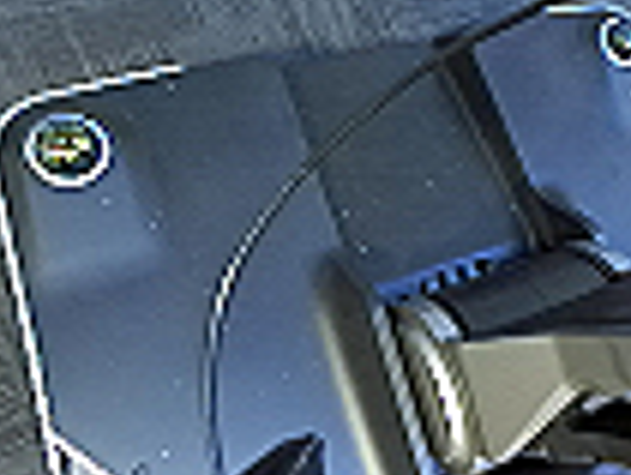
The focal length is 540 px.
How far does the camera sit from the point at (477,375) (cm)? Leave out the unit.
30
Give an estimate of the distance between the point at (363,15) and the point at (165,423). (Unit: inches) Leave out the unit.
25
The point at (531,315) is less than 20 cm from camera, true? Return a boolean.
false
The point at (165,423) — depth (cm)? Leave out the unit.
38
